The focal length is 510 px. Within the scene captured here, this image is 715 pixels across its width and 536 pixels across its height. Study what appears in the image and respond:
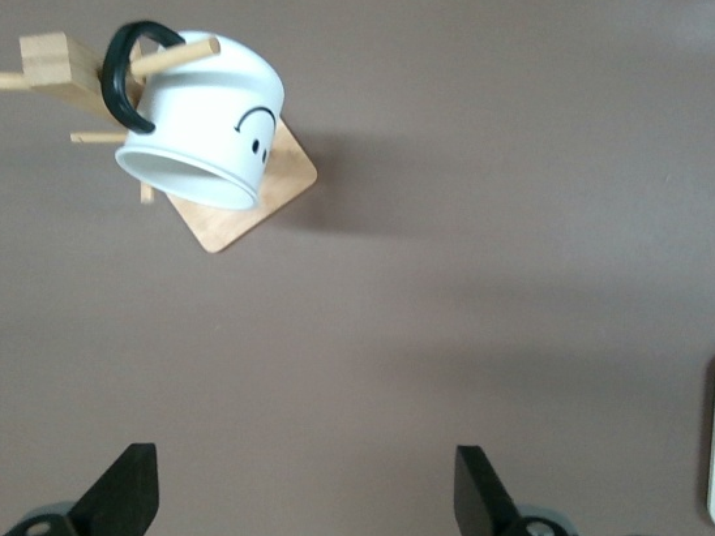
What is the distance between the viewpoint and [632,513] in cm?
60.1

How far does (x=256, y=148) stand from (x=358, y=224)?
0.287m

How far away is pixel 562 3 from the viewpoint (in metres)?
0.574

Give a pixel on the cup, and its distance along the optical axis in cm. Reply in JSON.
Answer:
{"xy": [210, 120], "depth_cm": 29.1}

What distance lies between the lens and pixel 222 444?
60.9cm

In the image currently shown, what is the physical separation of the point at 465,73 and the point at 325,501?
0.532m

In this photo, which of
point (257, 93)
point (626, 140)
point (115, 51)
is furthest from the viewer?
point (626, 140)

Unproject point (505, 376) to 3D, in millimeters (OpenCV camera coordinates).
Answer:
(173, 127, 596)

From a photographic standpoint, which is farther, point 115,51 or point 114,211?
point 114,211

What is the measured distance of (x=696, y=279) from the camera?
58.5cm

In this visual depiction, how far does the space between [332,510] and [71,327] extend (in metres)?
0.393

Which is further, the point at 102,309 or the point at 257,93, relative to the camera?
the point at 102,309

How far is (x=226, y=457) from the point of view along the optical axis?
610mm

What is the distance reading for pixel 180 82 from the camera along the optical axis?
287mm

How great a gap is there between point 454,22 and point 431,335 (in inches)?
14.05

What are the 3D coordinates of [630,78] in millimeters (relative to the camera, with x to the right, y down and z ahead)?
(304, -210, 576)

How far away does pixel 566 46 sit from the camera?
0.576m

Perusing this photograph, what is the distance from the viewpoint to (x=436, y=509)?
606 mm
